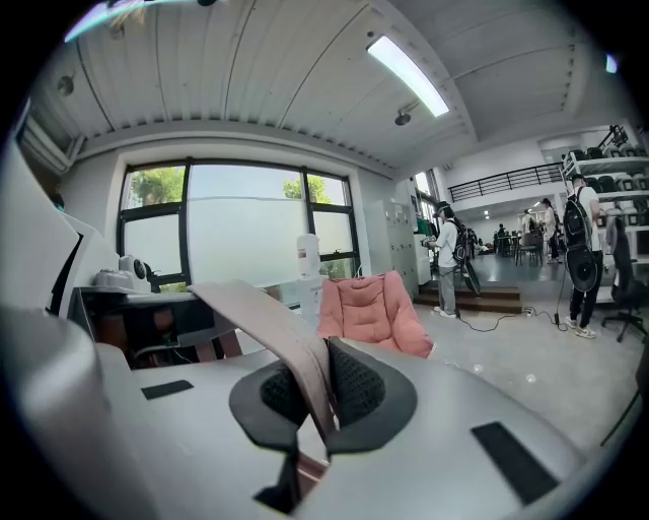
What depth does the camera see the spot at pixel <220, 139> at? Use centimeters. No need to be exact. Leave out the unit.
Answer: 138
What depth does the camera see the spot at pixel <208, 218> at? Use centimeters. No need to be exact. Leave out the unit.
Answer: 162
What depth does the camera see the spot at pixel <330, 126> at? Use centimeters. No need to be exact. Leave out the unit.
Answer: 178
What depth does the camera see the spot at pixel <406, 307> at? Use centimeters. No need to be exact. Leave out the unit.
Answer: 96
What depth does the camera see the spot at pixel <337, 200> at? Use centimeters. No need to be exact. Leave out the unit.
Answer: 275
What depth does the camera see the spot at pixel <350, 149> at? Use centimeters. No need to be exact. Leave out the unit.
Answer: 239
